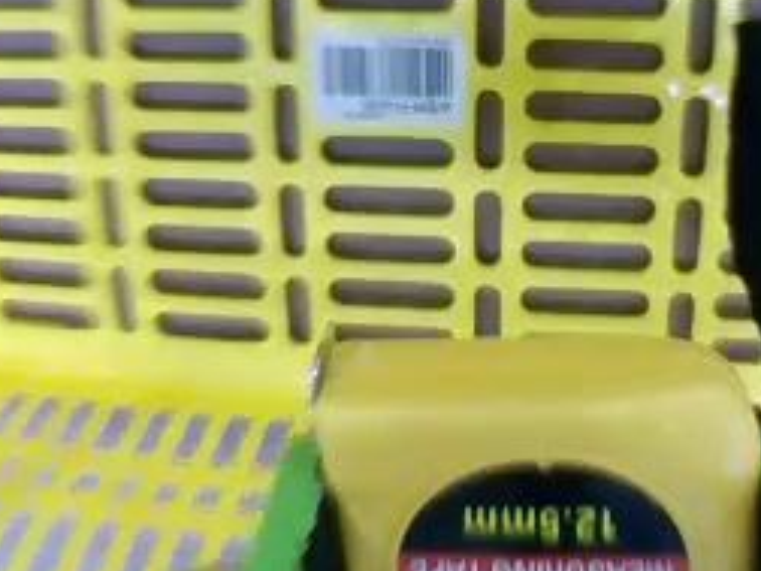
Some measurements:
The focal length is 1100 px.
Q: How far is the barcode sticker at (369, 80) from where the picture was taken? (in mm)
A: 278 millimetres
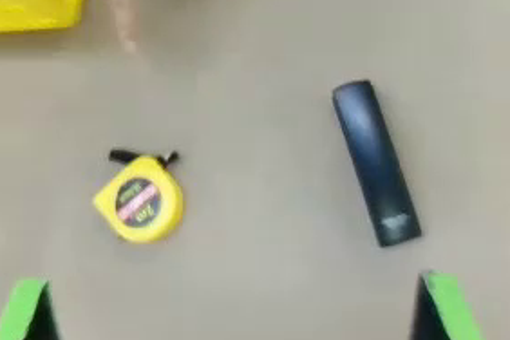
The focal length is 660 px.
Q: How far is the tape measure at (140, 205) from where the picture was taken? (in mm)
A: 495 millimetres
